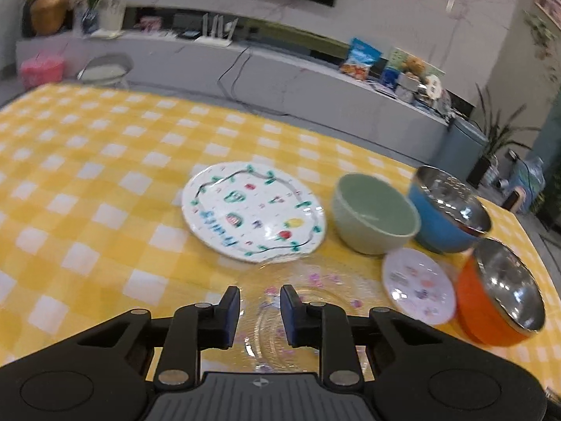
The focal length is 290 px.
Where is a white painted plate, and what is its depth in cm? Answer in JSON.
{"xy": [250, 211], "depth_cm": 29.8}
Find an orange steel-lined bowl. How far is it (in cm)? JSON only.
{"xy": [497, 321], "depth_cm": 18.9}
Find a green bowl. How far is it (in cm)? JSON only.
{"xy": [363, 224], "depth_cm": 24.9}
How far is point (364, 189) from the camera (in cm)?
31.4
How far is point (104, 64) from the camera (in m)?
1.118
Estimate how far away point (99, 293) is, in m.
0.198
